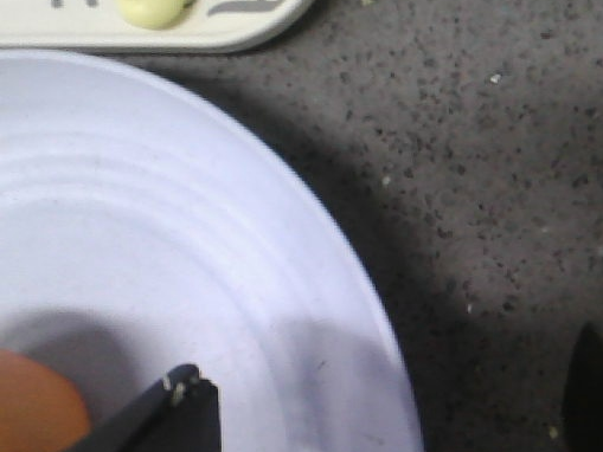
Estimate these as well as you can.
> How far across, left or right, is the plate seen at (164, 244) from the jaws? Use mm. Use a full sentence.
The left/right gap between the gripper fingers and the plate seen at (164, 244) measures 62 mm left.
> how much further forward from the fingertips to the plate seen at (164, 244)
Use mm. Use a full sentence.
To be level with the plate seen at (164, 244), the gripper must still advance 54 mm.
